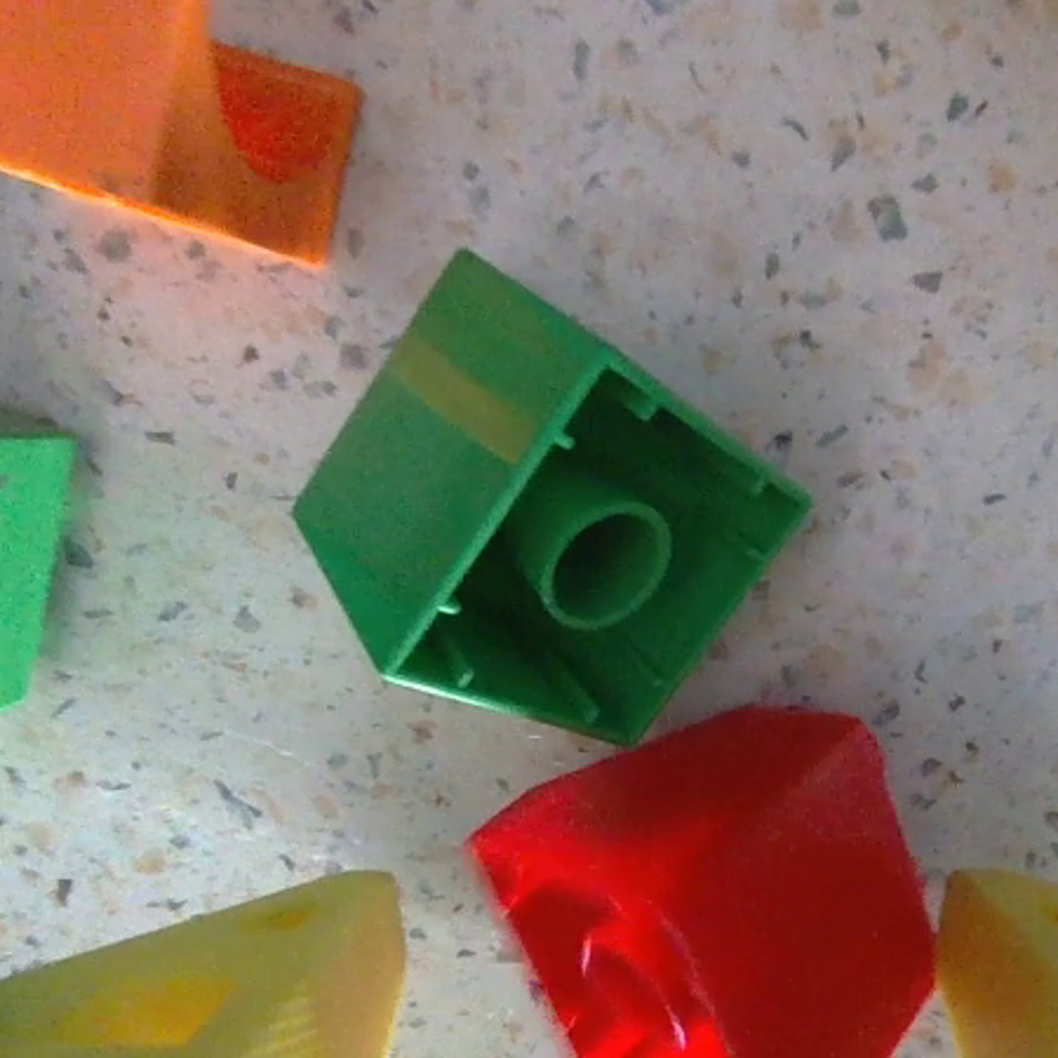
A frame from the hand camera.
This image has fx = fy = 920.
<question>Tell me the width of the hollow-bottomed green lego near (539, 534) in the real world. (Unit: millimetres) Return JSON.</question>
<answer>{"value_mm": 41}</answer>
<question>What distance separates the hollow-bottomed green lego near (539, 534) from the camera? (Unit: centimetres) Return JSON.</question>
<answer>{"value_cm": 7.9}</answer>
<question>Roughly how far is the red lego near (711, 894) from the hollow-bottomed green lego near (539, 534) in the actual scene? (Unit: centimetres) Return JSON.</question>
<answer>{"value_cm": 3.4}</answer>
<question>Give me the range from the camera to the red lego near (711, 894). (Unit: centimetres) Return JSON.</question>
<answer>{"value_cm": 7.8}</answer>
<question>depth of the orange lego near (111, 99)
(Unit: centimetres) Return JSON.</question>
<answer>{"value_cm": 6.7}</answer>
